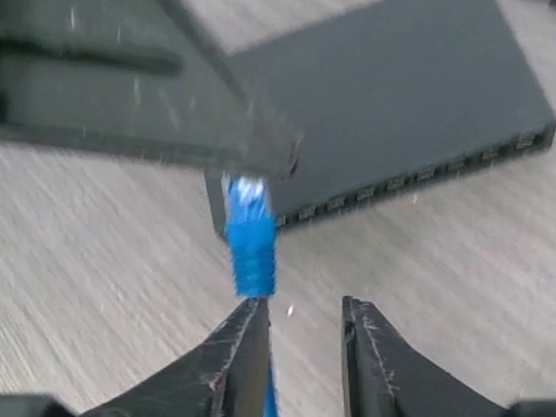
[request] What is the distance between the camera and pixel (x=45, y=386) in centimetres? Digits only.
[reply] 28.6
[request] Need depth of the switch seen at (x=396, y=91) from the camera. (in centimetres) Digits only.
[reply] 27.3
[request] If I drew a straight line from the plug seen at (x=244, y=205) to the switch seen at (x=396, y=91), how long would it be in centimetres? Digits only.
[reply] 14.2
[request] Is pixel (x=45, y=215) or is the plug seen at (x=244, y=205) the farther one from the camera?
[reply] pixel (x=45, y=215)
[request] What depth would a depth sensor at the camera report for pixel (x=482, y=311) in centimetres? Digits only.
[reply] 24.2
[request] Give the 3D distance separating pixel (x=482, y=311) and pixel (x=241, y=166). (in centimetres) Digits only.
[reply] 14.4
[request] Quick one: pixel (x=241, y=166) or pixel (x=316, y=340), which is farther out from the camera?
[reply] pixel (x=316, y=340)
[request] What's the z-distance of pixel (x=522, y=232) from the camera in centimetres? Digits only.
[reply] 25.1
